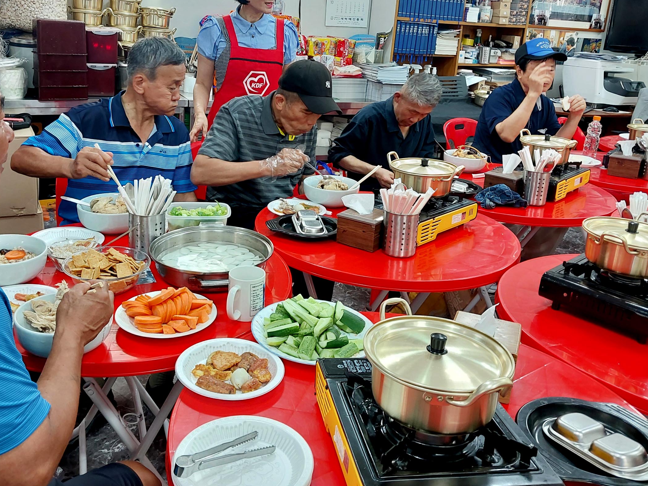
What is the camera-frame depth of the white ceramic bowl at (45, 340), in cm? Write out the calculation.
Edges: (14, 325), (111, 325)
Real size parallel to the image plane ≈ 23.3 cm
Size in the image = 111 - 14 = 97 px
Focal length ≈ 550 px
Distance from the camera = focal length * real size / size in the image = 550 * 23.3 / 97 = 132.1 cm
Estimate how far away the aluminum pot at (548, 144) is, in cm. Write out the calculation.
Edges: (519, 135), (574, 147)
Real size parallel to the image plane ≈ 29.4 cm
Size in the image = sqrt((574 - 519)^2 + (147 - 135)^2) = 56 px
Distance from the camera = focal length * real size / size in the image = 550 * 29.4 / 56 = 288.8 cm
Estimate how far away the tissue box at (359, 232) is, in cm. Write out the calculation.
Edges: (337, 229), (382, 229)
Real size parallel to the image plane ≈ 16.8 cm
Size in the image = 382 - 337 = 45 px
Distance from the camera = focal length * real size / size in the image = 550 * 16.8 / 45 = 205.3 cm
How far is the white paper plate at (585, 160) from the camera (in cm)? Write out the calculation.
Edges: (569, 155), (600, 164)
Real size parallel to the image plane ≈ 20.2 cm
Size in the image = sqrt((600 - 569)^2 + (164 - 155)^2) = 32 px
Distance from the camera = focal length * real size / size in the image = 550 * 20.2 / 32 = 347.2 cm
